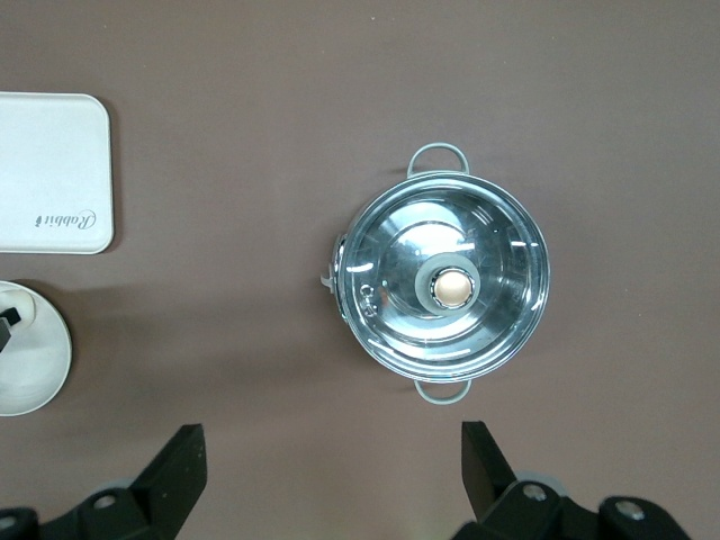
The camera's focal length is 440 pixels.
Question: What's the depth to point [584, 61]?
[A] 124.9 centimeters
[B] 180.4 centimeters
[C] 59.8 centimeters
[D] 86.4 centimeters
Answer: [C] 59.8 centimeters

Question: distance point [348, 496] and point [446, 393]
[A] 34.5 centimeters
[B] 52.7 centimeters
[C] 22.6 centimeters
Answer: [C] 22.6 centimeters

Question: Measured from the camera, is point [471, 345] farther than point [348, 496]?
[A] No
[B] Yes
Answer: [A] No

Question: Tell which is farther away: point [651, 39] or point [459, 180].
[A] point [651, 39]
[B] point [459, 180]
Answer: [A] point [651, 39]

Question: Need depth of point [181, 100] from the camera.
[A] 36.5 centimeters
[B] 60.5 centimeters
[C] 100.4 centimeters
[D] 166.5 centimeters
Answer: [B] 60.5 centimeters

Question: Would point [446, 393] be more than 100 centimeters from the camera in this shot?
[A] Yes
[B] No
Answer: [B] No

